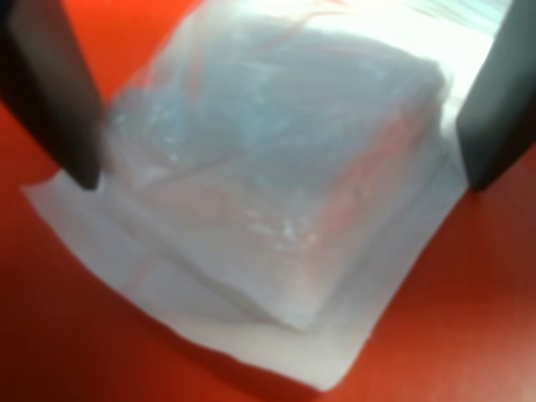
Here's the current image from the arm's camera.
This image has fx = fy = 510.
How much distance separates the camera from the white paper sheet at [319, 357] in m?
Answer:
Roughly 0.086 m.
